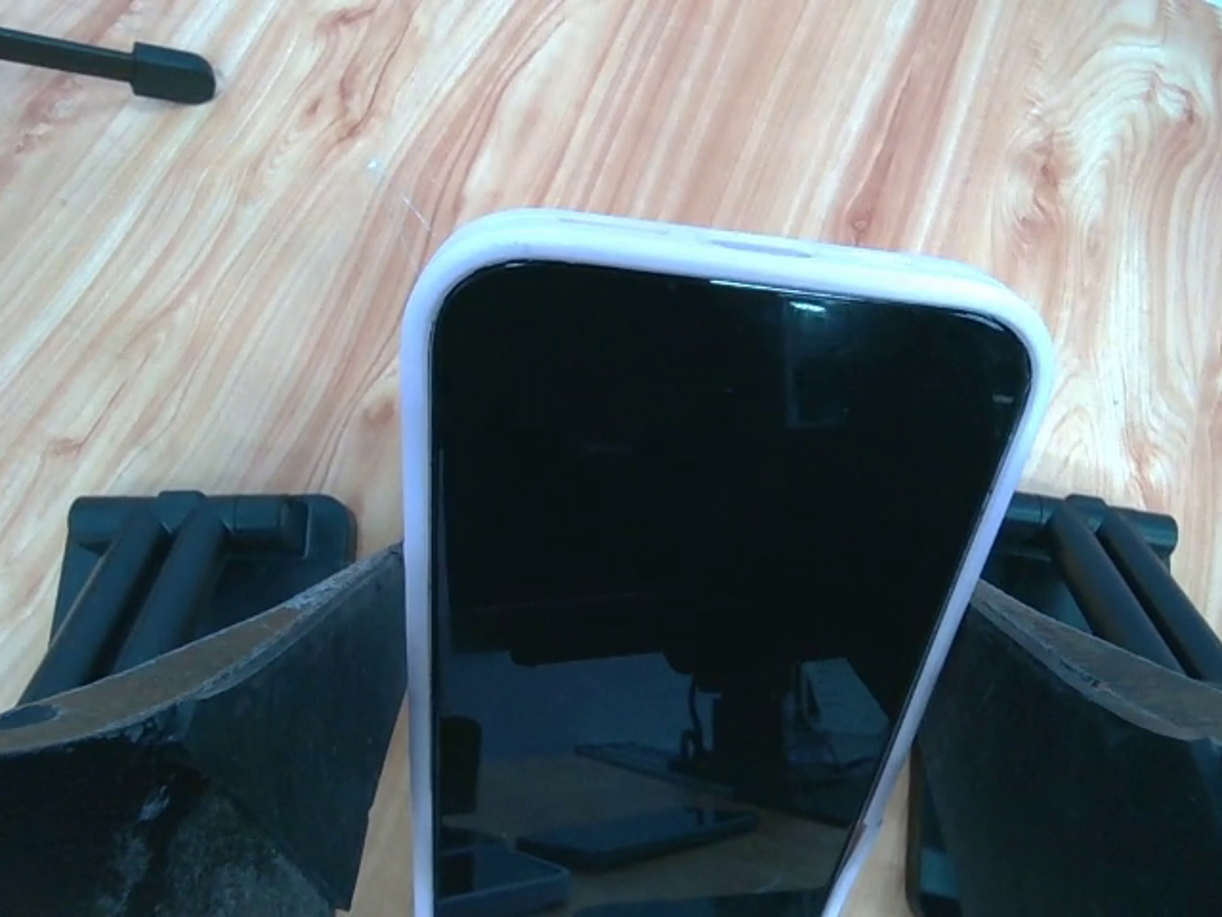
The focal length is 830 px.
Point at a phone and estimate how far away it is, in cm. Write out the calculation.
Position in the image: (711, 574)
Edge pixels: (403, 563), (984, 563)
Span in pixels = 984 − 403 = 581 px
Physical span ≈ 7.3 cm
Distance from the camera = focal length × physical span ÷ span in pixels = 830 × 7.3 ÷ 581 = 10.4 cm
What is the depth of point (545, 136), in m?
0.264
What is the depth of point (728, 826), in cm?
12.6
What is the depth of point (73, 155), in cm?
24.7
